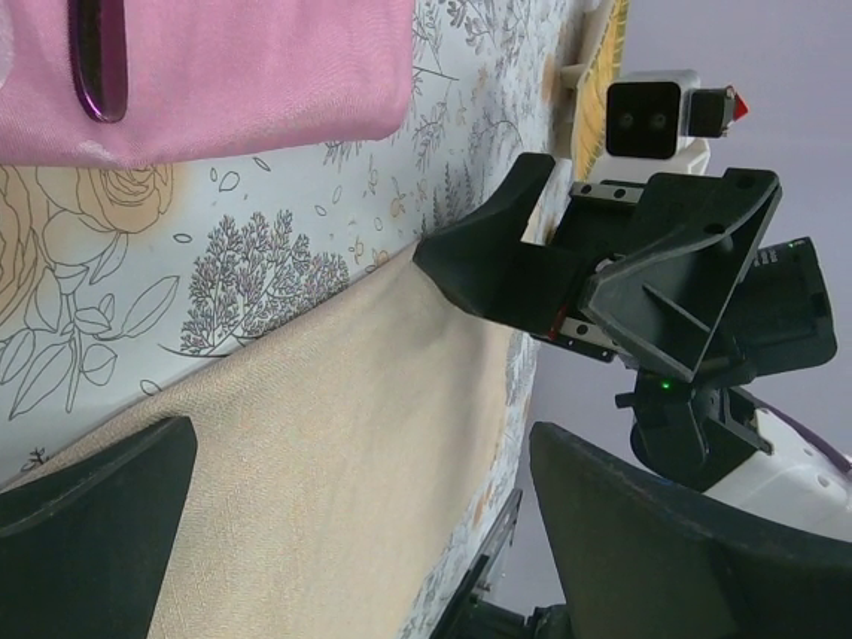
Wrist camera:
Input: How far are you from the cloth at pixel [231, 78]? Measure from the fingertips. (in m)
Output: 0.089 metres.
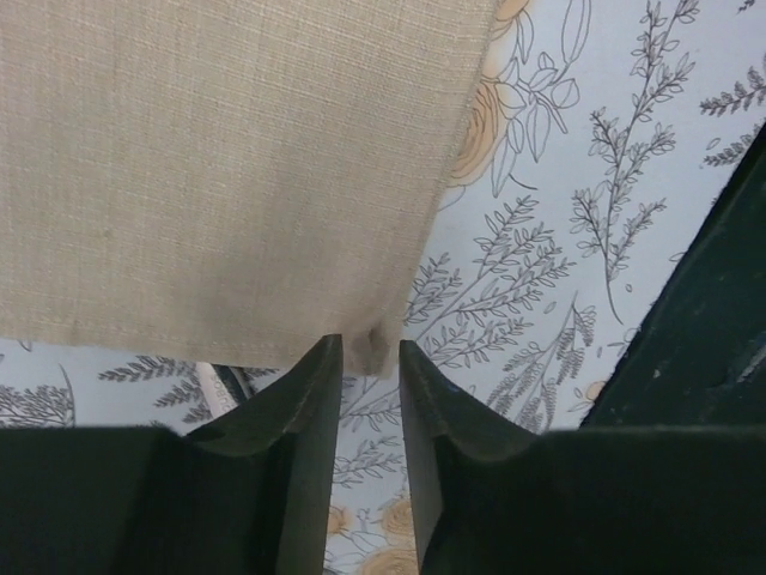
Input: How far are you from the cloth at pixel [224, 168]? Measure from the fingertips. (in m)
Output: 0.070 metres.
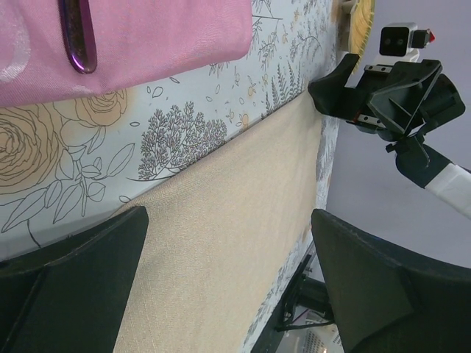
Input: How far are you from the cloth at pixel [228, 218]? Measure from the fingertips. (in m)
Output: 0.102 metres.
